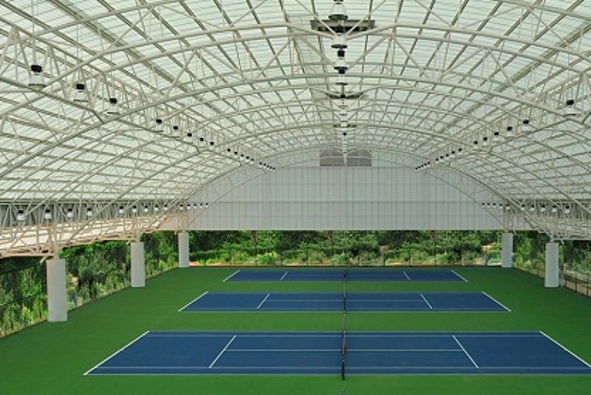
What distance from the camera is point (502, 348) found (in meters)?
29.4

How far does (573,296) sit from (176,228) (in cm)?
3569

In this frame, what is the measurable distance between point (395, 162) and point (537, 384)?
133 ft

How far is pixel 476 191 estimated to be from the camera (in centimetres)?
6332

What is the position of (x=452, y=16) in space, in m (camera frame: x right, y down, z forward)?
(5.35, -6.17, 23.76)

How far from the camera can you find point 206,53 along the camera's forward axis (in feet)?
91.2

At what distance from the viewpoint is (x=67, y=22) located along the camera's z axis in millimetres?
21647

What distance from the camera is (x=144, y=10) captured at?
74.2 feet

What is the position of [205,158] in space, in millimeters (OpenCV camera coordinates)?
(-6671, -2885, 52771)

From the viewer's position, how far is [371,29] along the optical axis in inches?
872

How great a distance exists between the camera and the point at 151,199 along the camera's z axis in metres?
55.5

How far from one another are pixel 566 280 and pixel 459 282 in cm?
811

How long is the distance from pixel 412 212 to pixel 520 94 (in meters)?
31.8

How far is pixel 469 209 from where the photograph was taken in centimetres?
6305

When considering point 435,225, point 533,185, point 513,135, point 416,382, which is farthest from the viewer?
point 435,225

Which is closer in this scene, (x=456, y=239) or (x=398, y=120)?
(x=398, y=120)

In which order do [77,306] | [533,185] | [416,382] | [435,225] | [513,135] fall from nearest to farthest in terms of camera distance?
[416,382] → [513,135] → [77,306] → [533,185] → [435,225]

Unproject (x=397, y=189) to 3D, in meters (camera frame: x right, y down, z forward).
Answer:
(9.25, -0.71, 63.21)

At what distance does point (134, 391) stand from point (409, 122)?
29126 mm

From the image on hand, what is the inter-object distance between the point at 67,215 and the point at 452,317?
72.8 ft

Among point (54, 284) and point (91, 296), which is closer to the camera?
point (54, 284)

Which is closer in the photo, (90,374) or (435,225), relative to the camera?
(90,374)

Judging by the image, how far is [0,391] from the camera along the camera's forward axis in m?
24.3
